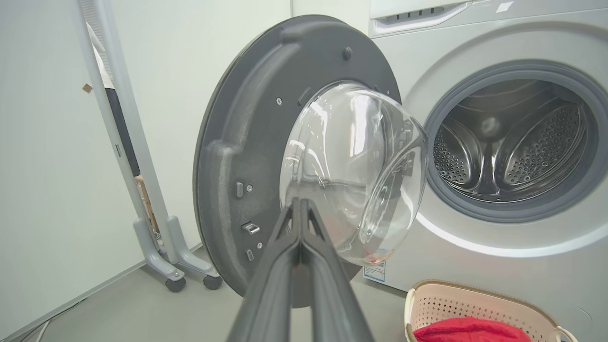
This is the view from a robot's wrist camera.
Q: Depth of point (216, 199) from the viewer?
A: Roughly 22.7 cm.
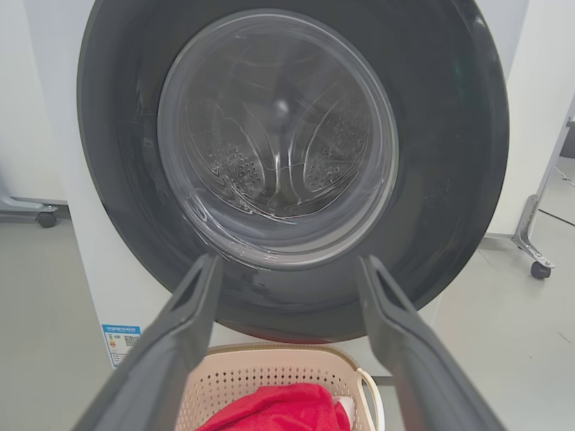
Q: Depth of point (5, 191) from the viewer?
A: Roughly 112.3 cm.
